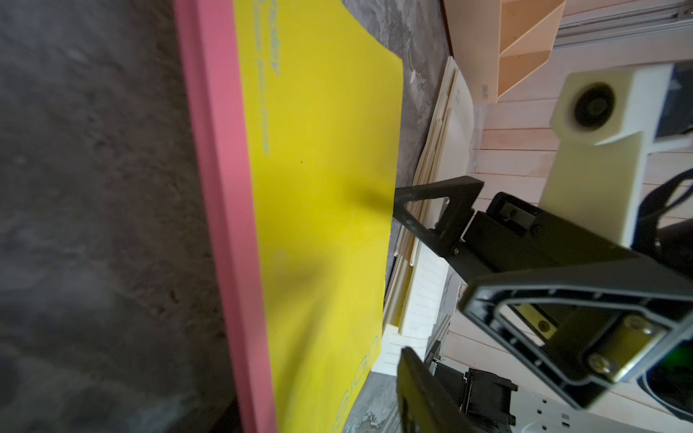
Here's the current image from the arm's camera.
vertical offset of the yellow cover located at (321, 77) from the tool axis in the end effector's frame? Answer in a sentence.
The up/down move of the end effector in its own frame that lines it up with the yellow cover located at (321, 77) is 9.2 centimeters up.

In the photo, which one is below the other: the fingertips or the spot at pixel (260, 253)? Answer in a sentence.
In the photo, the fingertips are below the spot at pixel (260, 253).

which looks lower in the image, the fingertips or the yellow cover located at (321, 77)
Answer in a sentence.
The fingertips are lower in the image.

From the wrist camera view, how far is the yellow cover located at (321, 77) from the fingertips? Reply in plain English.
Straight-line range from the fingertips to the yellow cover located at (321, 77): 9.9 centimeters.

